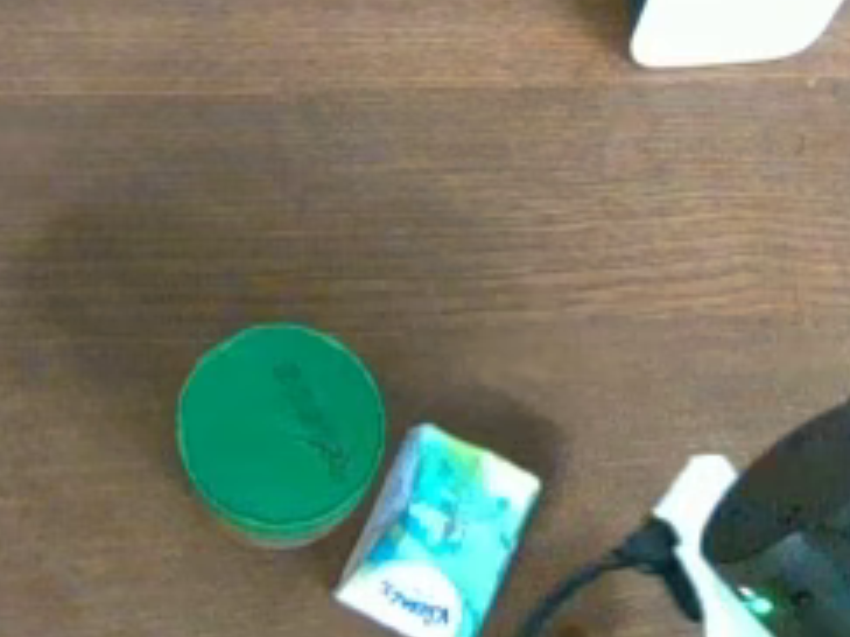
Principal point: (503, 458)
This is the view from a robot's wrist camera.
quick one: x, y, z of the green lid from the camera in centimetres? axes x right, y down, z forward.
(-6.9, -1.3, 36.3)
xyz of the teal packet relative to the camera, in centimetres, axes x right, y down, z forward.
(-1.7, 1.8, 42.1)
